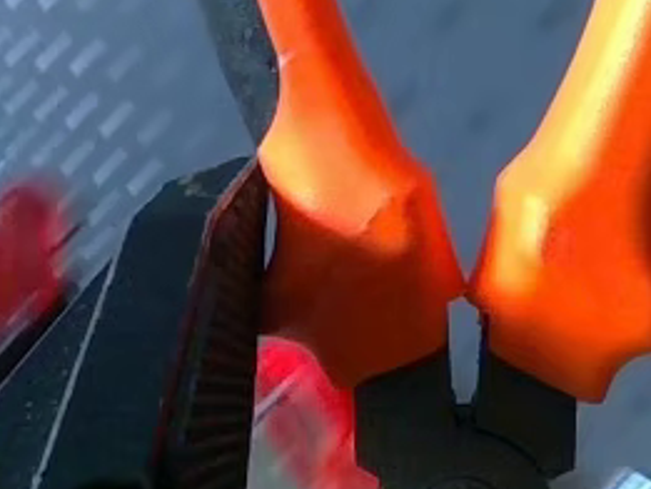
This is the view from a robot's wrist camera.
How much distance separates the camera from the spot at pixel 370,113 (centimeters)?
That's 8.8 centimeters.
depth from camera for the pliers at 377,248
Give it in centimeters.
Estimated at 8.9 centimeters.
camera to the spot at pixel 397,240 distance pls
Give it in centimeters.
I'd say 8.8 centimeters.
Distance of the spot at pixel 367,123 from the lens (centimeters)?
8.7 centimeters, roughly.
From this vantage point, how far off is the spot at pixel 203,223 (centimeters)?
The depth is 8.0 centimeters.
